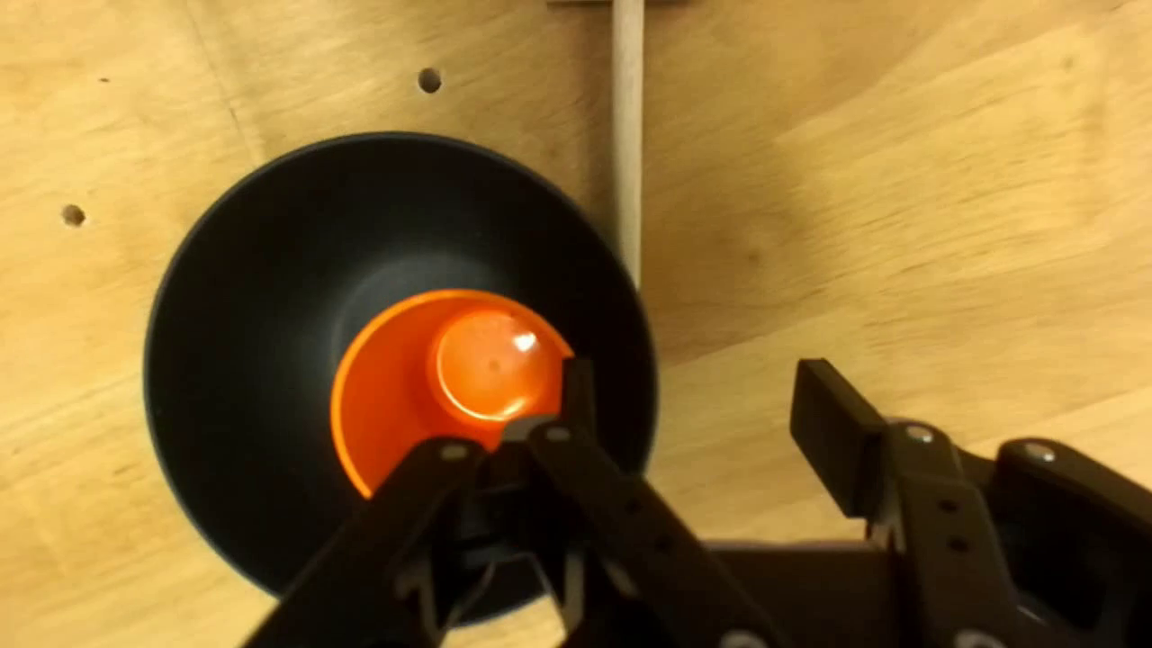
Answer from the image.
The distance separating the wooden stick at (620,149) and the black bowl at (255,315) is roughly 0.147 m.
